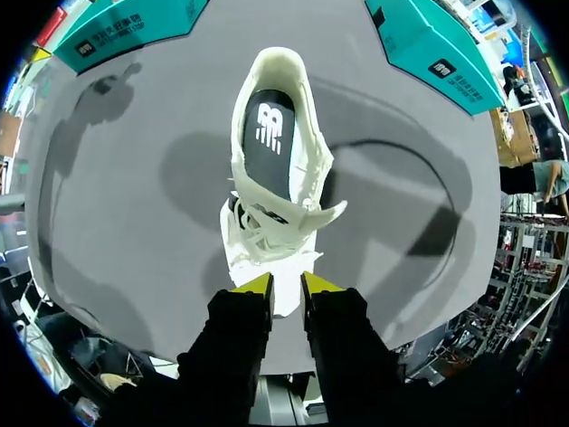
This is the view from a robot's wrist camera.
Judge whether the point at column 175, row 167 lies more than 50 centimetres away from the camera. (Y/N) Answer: N
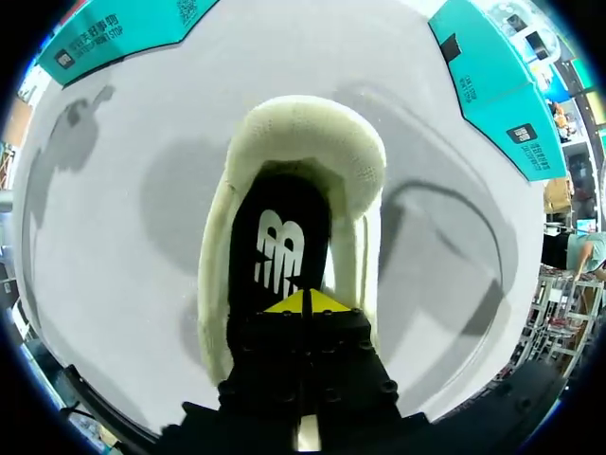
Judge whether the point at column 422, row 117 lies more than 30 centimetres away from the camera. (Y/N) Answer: N
